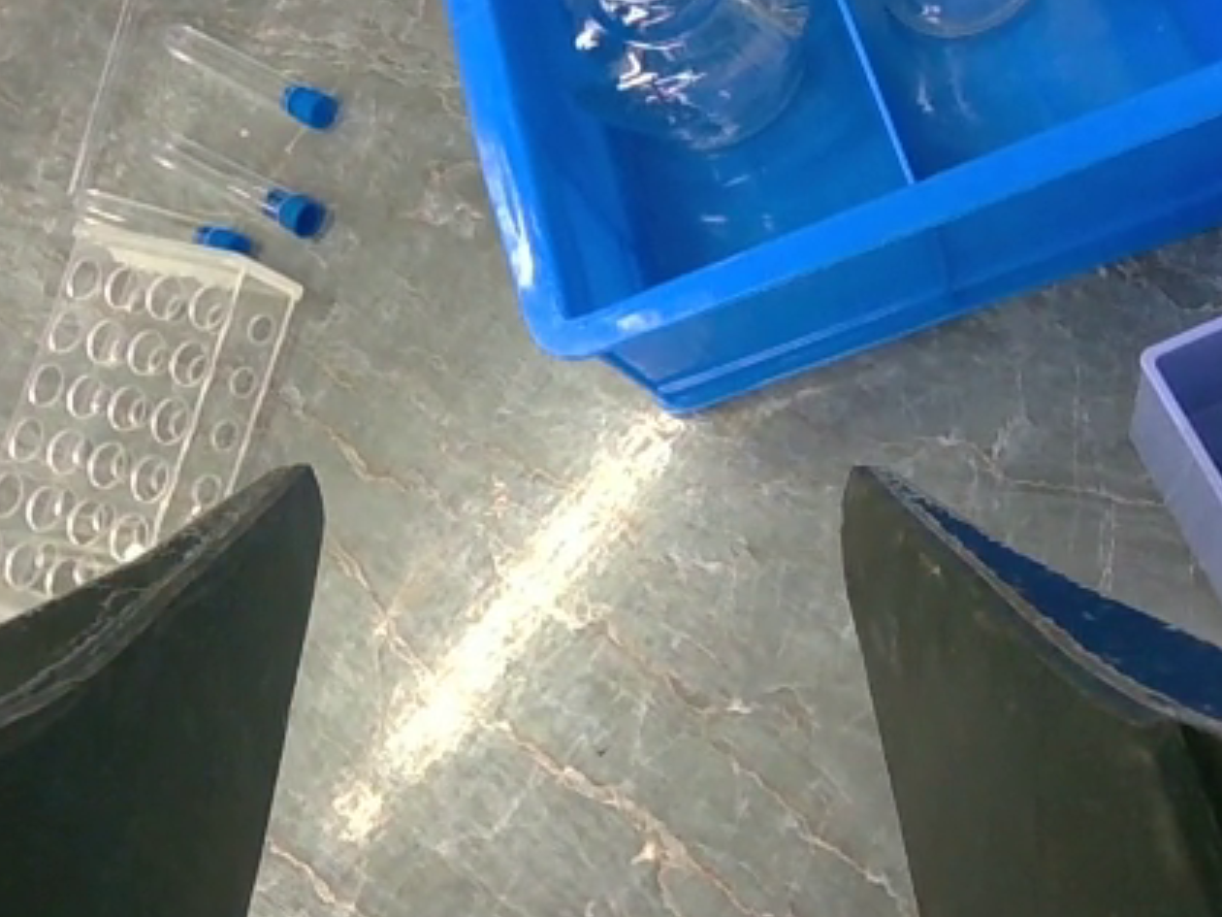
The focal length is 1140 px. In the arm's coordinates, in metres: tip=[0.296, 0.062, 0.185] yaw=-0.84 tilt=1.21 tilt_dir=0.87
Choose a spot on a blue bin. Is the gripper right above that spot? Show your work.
Blue bin: at (1144, 109)
Where the gripper would land: (803, 617)
Gap right in the image ≈ 0.087 m
Gap up in the image ≈ 0.087 m
Image right, in the arm's axes = (cos(yaw), sin(yaw)) = (cos(-0.84), sin(-0.84)) = (0.667, -0.745)
Image up, in the arm's axes = (-sin(yaw), cos(yaw)) = (0.745, 0.667)
Move = gap right · image right + gap up · image up = 0.087 · (0.667, -0.745) + 0.087 · (0.745, 0.667) = (0.123, -0.007) m
Target = tip + move = (0.296, 0.062) + (0.123, -0.007) = (0.419, 0.055) m
Distance to move = √(0.123² + (-0.007)²) = 0.123 m
Lined up (within 0.02 m)? 0.123 ≥ 0.02, so no
